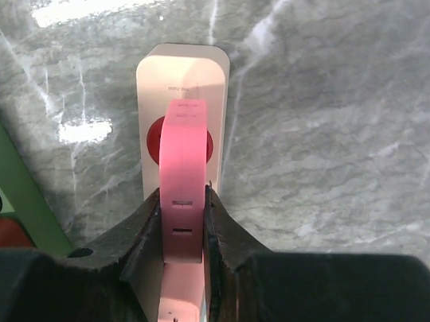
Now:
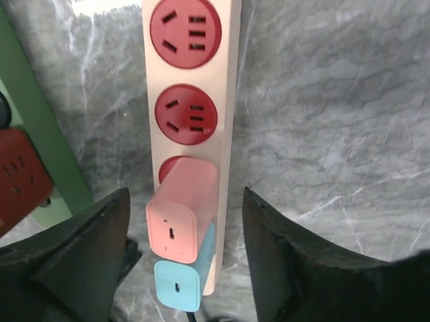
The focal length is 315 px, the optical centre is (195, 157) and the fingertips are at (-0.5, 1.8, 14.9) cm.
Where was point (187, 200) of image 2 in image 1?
[189, 296]
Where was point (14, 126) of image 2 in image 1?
[5, 213]
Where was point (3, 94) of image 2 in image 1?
out of view
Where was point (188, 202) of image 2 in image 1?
[190, 298]
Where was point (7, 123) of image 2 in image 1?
out of view
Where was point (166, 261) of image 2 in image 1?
out of view
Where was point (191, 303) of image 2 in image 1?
out of view
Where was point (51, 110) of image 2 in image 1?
[38, 189]
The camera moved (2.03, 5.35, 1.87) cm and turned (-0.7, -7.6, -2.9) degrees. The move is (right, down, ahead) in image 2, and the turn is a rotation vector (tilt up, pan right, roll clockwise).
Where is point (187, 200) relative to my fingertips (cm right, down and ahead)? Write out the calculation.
In image 1: (189, 296)
Lens distortion: small
Corrected for the turn = (189, 296) rotated by (0.7, 7.6, 2.9) degrees = (224, 293)
Disparity in y = 293 − 200 = 93 px
Pixels from centre = 293 − 157 = 136 px
Depth = (focal length × move down − pixels from centre × move ahead) ÷ disparity = (315 × 5.35 − 136 × 1.87) ÷ 93 = (1685.25 − 254.32) ÷ 93 = 1430.93 ÷ 93 = 15.4 cm
Right of the camera = (x − centre x) × depth ÷ focal length = (187 − 195) × 15.4 ÷ 315 = -0.4 cm
Down from the camera = (y − centre y) × depth ÷ focal length = (200 − 157) × 15.4 ÷ 315 = 2.1 cm
From the fingertips = (right, down, depth) − fingertips = (-0.4, 2.1, 15.4) − (-0.5, 1.8, 14.9) = (0.1, 0.3, 0.5) cm
Between the fingers? yes
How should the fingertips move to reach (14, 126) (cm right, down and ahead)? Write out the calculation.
In image 1: (5, 213)
Lens distortion: small
Corrected for the turn = (5, 213) rotated by (0.7, 7.6, 2.9) degrees = (56, 197)
Disparity in y = 197 − 126 = 71 px
Pixels from centre = 197 − 157 = 40 px
Depth = (focal length × move down − pixels from centre × move ahead) ÷ disparity = (315 × 5.35 − 40 × 1.87) ÷ 71 = (1685.25 − 74.8) ÷ 71 = 1610.45 ÷ 71 = 22.7 cm
Right of the camera = (x − centre x) × depth ÷ focal length = (14 − 195) × 22.7 ÷ 315 = -13.0 cm
Down from the camera = (y − centre y) × depth ÷ focal length = (126 − 157) × 22.7 ÷ 315 = -2.2 cm
From the fingertips = (right, down, depth) − fingertips = (-13.0, -2.2, 22.7) − (-0.5, 1.8, 14.9) = (-12.5, -4.0, 7.8) cm
Between the fingers? no
